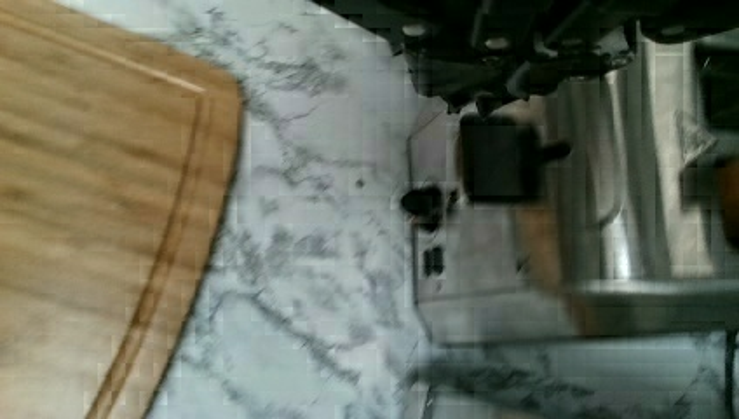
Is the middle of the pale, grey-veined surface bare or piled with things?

The middle of the pale, veined surface is bare.

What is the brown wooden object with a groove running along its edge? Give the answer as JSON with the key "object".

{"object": "cutting board"}

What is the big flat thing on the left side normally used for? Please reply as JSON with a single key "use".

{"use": "chopping and slicing food"}

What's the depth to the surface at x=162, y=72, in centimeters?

32.8 cm

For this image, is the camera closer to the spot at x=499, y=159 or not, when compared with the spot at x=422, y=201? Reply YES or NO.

YES

